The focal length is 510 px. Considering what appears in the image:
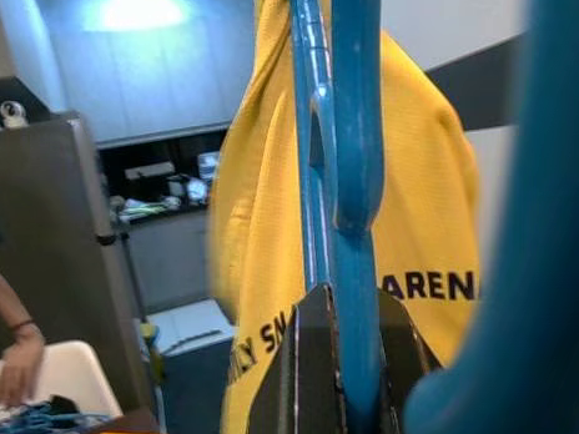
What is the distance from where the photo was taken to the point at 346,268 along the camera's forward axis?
0.241ft

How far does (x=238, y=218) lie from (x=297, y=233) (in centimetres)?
4.1

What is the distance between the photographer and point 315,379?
0.070 meters

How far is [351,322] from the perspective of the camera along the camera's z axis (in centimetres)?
7.2

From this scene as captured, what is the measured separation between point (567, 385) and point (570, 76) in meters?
0.030

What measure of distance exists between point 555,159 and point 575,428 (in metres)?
0.029

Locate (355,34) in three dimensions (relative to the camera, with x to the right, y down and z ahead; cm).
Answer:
(0.8, -2.4, 6.6)

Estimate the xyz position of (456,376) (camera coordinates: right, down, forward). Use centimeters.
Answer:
(2.0, 1.9, 6.1)

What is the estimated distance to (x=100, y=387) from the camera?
45.71 inches

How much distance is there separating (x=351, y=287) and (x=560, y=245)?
0.032m

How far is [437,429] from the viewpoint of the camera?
63 millimetres

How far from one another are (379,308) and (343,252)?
15 millimetres

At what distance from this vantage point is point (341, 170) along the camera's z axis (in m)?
0.070

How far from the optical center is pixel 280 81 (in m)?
0.184

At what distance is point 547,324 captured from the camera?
0.049 meters

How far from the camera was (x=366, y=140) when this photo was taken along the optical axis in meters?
0.069

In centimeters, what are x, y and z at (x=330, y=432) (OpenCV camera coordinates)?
(0.5, 2.8, 6.5)
